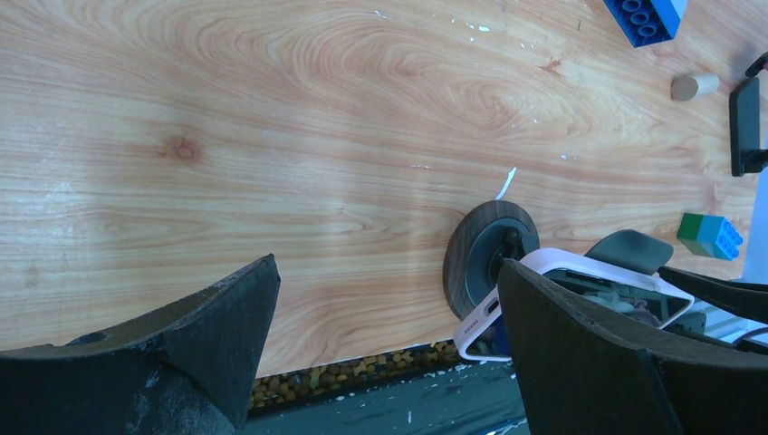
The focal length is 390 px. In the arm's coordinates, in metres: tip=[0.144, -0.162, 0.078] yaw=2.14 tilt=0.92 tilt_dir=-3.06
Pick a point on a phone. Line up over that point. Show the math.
Phone: pixel (580, 273)
Going straight down, the gripper lands at: (315, 239)
Error right in the picture ≈ 0.090 m
Error up in the picture ≈ -0.009 m
Picture right, in the arm's axes = (cos(yaw), sin(yaw)) = (cos(2.14), sin(2.14)) = (-0.539, 0.842)
Picture up, in the arm's axes = (-sin(yaw), cos(yaw)) = (-0.842, -0.539)
Move = error right × picture right + error up × picture up = 0.090 × (-0.539, 0.842) + (-0.009) × (-0.842, -0.539) = (-0.041, 0.081) m
Goal = tip + move = (0.144, -0.162) + (-0.041, 0.081) = (0.103, -0.081) m
Distance to move = √((-0.041)² + 0.081²) = 0.091 m
Lined up to begin with (within 0.02 m)? 0.091 ≥ 0.02, so no
